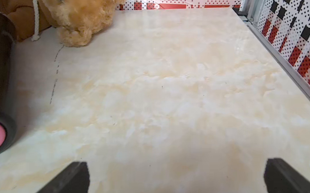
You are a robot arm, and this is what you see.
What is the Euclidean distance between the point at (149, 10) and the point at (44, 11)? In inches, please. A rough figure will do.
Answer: 9 inches
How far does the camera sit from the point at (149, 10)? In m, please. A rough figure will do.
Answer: 0.46 meters
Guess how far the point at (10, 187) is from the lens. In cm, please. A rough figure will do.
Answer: 20 centimeters
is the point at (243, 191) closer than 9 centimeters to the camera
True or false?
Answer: false
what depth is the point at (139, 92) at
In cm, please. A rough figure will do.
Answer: 28 centimeters
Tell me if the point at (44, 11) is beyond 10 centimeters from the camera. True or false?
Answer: true
